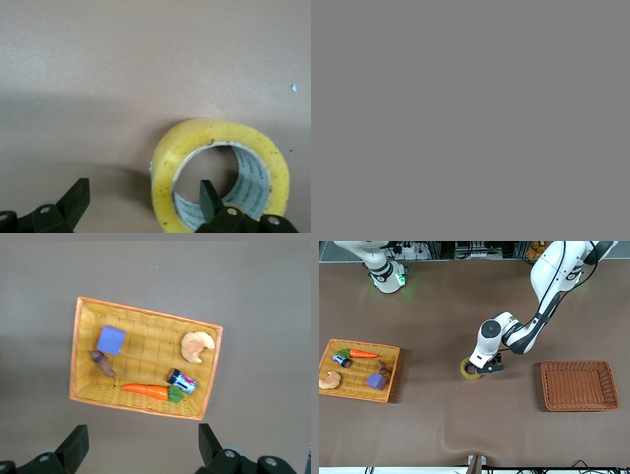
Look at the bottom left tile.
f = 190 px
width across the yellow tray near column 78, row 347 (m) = 0.283
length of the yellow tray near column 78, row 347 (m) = 0.396
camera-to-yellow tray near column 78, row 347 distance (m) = 0.499
